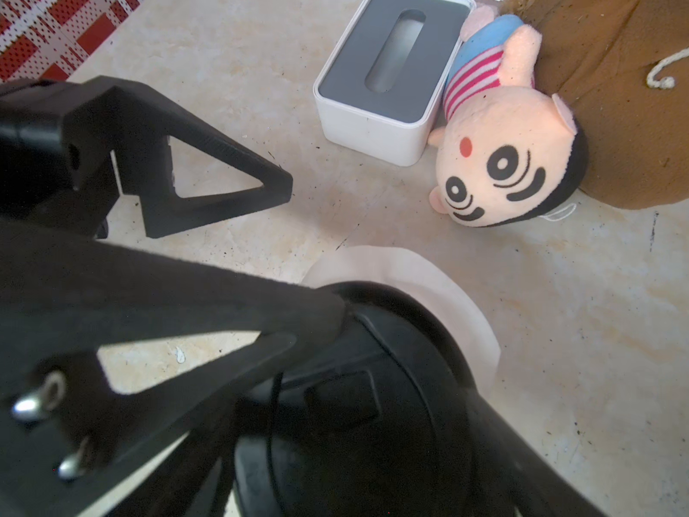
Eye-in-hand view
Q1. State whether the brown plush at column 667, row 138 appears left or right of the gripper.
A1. Right

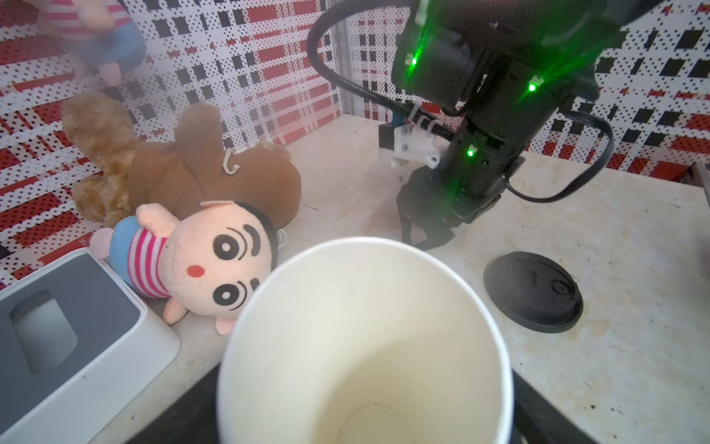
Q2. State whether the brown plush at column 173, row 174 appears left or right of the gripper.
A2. Left

